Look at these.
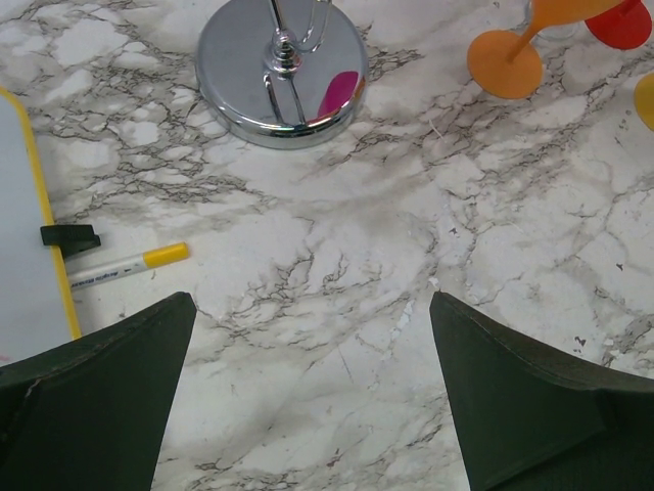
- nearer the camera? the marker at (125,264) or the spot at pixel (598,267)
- The marker at (125,264)
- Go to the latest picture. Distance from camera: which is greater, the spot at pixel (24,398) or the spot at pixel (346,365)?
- The spot at pixel (346,365)
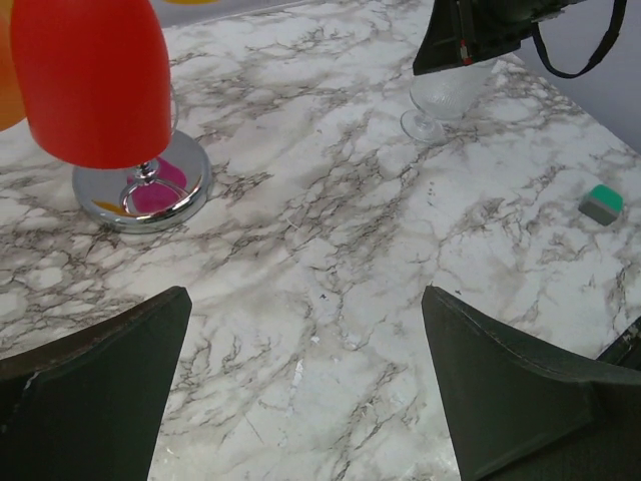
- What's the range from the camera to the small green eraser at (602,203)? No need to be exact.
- Approximately 21 inches
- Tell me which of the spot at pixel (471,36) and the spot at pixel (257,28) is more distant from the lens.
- The spot at pixel (257,28)
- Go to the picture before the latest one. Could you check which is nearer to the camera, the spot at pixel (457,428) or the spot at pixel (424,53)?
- The spot at pixel (457,428)
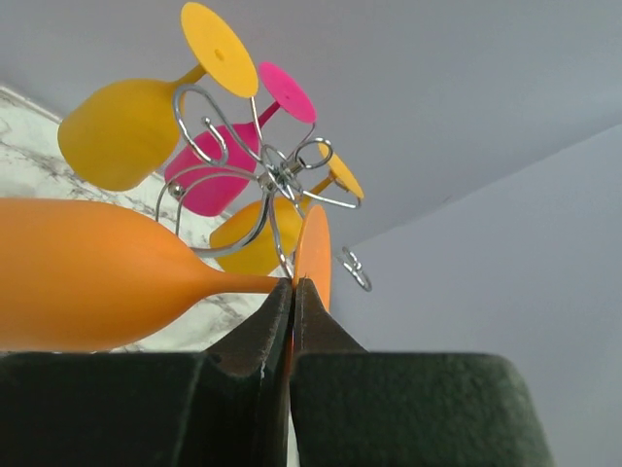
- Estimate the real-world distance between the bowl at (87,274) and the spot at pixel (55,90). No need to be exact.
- Approximately 21 inches
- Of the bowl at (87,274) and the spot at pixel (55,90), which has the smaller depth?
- The bowl at (87,274)
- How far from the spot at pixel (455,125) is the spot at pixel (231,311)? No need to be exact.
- Approximately 22 inches
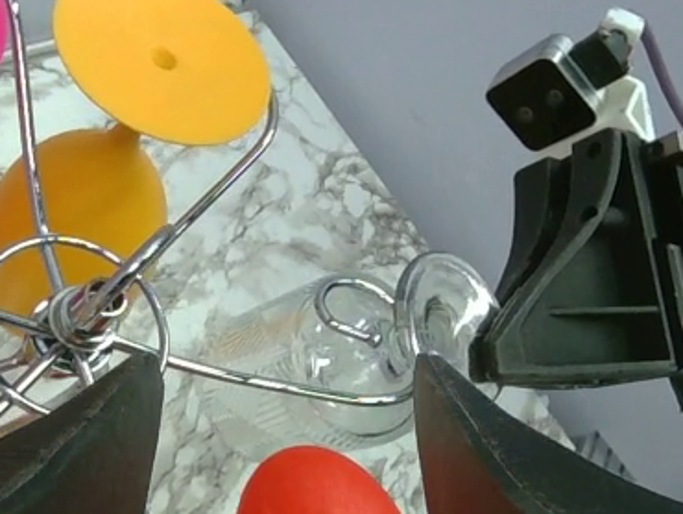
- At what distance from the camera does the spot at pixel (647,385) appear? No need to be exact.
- Approximately 37 inches
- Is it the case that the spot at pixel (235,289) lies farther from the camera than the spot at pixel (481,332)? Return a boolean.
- True
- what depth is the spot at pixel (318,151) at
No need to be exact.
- Approximately 35 inches
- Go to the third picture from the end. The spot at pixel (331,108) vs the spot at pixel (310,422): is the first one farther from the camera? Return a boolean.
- True
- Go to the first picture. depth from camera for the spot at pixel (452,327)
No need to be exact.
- Approximately 5 inches
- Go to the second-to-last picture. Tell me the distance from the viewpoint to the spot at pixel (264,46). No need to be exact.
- Approximately 21 inches
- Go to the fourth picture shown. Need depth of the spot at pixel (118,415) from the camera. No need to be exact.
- Approximately 5 inches
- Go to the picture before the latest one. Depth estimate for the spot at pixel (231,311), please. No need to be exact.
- Approximately 28 inches
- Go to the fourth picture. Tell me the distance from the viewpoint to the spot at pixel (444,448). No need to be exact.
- Approximately 4 inches
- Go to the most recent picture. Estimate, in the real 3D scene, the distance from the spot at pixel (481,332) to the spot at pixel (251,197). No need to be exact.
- Approximately 21 inches
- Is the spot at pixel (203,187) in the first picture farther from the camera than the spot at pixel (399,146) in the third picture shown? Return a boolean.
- False
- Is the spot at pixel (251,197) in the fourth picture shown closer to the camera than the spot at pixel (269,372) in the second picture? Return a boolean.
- False
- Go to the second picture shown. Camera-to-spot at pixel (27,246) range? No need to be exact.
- Approximately 15 inches
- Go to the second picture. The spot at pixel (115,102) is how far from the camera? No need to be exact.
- Approximately 8 inches
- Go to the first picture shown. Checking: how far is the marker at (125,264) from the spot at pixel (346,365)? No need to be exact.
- Approximately 7 inches
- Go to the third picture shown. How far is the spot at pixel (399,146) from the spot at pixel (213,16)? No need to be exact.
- Approximately 21 inches
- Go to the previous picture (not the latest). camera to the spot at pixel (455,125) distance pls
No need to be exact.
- Approximately 29 inches
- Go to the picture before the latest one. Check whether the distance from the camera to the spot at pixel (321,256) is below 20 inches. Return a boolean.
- True
